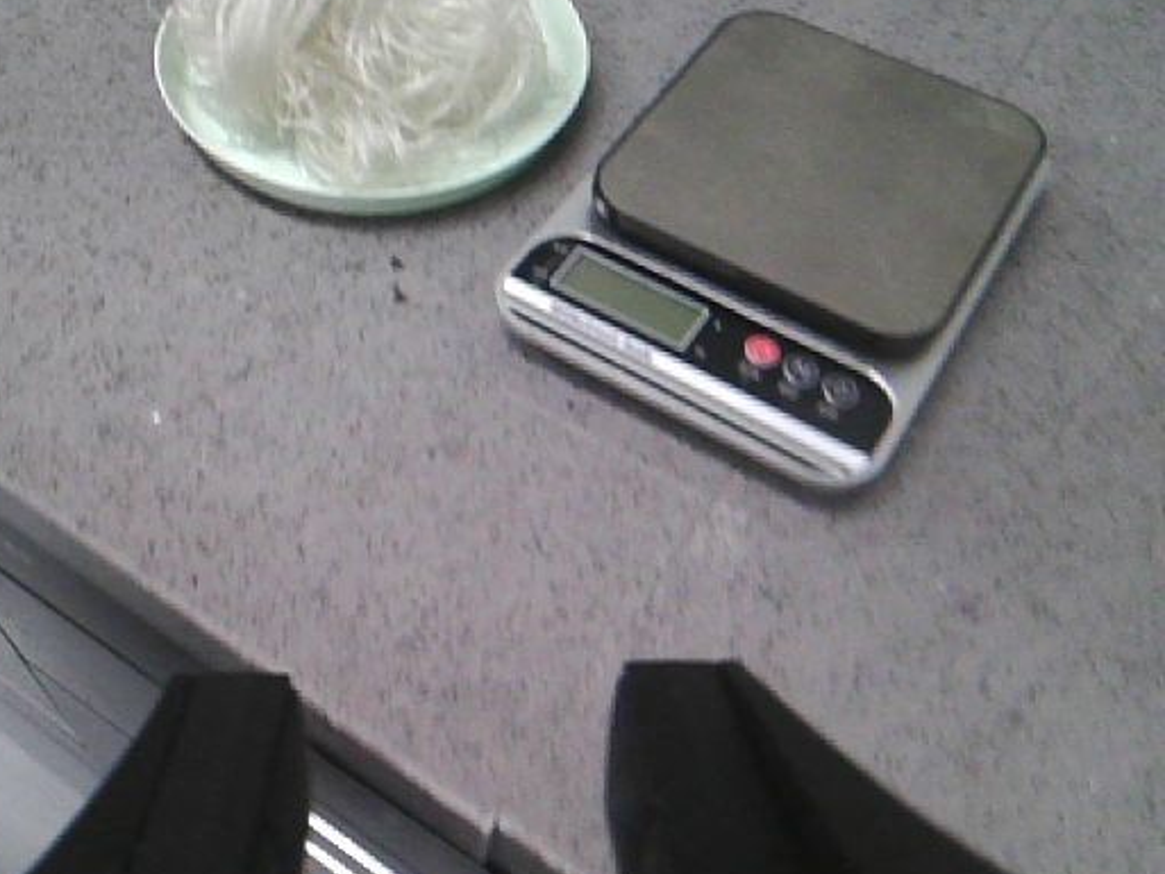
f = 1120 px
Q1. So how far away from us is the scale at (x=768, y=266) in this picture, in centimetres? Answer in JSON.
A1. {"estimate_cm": 39.3}

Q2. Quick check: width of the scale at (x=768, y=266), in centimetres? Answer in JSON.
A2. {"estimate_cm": 13.9}

